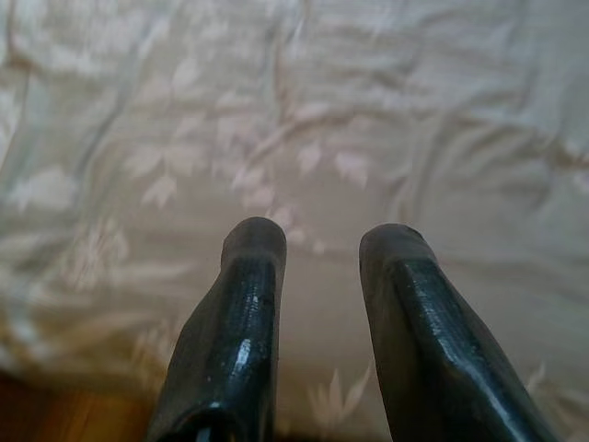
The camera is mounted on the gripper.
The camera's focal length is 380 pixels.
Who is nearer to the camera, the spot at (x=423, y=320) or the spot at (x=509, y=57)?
Closer: the spot at (x=423, y=320)
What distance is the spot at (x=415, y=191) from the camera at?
I'd estimate 34.2 cm.
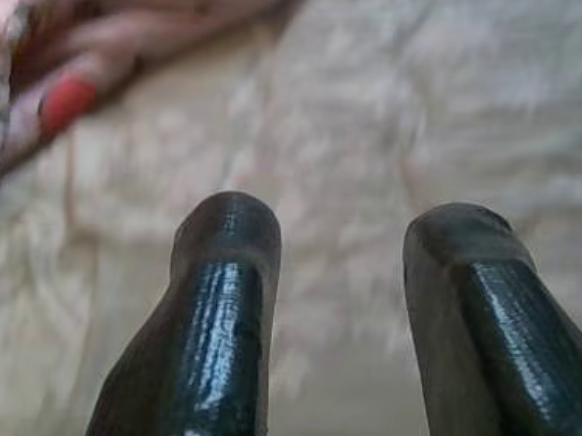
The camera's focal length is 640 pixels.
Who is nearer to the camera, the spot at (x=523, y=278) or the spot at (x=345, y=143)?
Closer: the spot at (x=523, y=278)
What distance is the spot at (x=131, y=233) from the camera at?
I'd estimate 48.1 cm.
